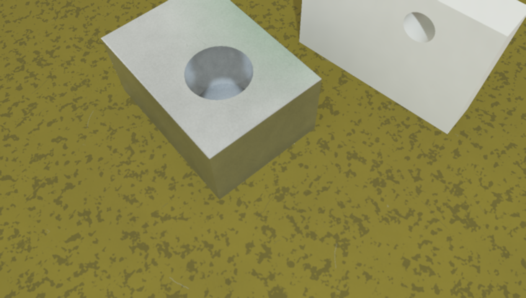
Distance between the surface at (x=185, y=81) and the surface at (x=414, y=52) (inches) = 4.5
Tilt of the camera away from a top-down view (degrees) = 30
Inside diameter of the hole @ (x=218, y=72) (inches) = 1.3
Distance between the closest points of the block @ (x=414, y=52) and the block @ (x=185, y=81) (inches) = 1.5
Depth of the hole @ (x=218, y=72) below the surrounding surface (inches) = 1.2
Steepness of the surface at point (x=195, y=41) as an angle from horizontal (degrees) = 0
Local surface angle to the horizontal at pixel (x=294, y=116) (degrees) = 90
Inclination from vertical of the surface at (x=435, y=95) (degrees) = 0
